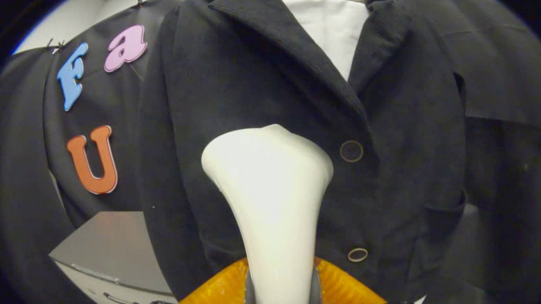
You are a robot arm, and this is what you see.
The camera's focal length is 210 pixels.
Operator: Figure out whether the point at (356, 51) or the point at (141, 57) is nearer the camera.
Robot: The point at (356, 51)
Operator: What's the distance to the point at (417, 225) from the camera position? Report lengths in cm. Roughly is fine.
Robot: 18 centimetres
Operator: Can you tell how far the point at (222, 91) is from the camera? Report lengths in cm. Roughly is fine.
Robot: 17 centimetres
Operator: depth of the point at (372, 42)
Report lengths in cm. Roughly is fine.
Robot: 17 centimetres
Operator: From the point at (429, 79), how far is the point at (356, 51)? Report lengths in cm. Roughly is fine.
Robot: 10 centimetres
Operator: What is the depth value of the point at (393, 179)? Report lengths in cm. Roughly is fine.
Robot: 18 centimetres
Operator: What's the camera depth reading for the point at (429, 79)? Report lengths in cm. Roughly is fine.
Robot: 18 centimetres
